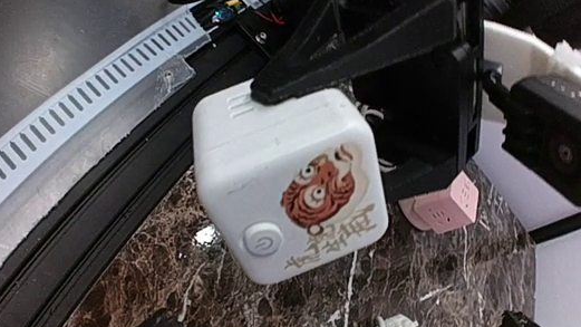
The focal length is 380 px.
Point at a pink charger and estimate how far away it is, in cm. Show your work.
Pixel: (443, 211)
Opposite edges: (411, 224), (478, 193)
Size in the image = √((478 − 411)² + (224 − 193)²) = 74 px
Real size ≈ 9.9 cm
Distance = focal length × real size ÷ size in the image = 380 × 9.9 ÷ 74 = 50.8 cm
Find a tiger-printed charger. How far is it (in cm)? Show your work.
Pixel: (289, 181)
Opposite edges: (203, 205), (372, 137)
Size in the image = √((372 − 203)² + (205 − 137)²) = 182 px
Real size ≈ 5.4 cm
Distance = focal length × real size ÷ size in the image = 380 × 5.4 ÷ 182 = 11.3 cm
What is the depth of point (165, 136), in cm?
31.6
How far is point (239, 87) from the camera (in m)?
0.140
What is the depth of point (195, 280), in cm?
28.2
